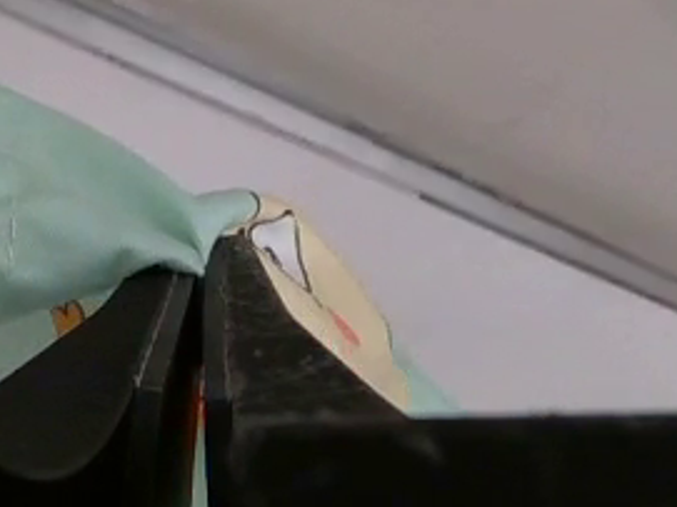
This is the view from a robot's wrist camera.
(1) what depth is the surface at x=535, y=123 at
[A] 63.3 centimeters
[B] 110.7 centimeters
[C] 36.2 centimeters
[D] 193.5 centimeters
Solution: [A] 63.3 centimeters
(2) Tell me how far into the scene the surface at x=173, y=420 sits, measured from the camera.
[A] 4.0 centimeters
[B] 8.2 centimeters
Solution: [B] 8.2 centimeters
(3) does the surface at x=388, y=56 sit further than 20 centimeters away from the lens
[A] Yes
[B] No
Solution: [A] Yes
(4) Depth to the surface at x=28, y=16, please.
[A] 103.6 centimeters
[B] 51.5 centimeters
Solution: [B] 51.5 centimeters
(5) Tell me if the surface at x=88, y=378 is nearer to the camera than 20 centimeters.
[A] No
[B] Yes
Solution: [B] Yes
